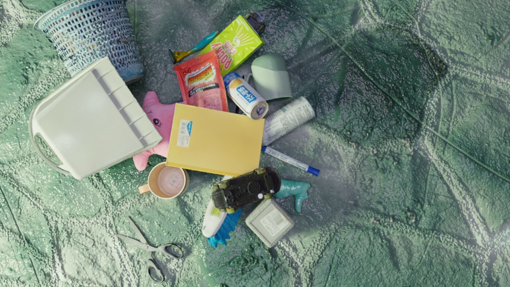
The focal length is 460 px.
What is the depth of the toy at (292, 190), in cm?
108.3
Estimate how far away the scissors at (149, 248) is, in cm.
109.8
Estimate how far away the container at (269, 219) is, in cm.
103.7
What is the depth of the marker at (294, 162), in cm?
109.6
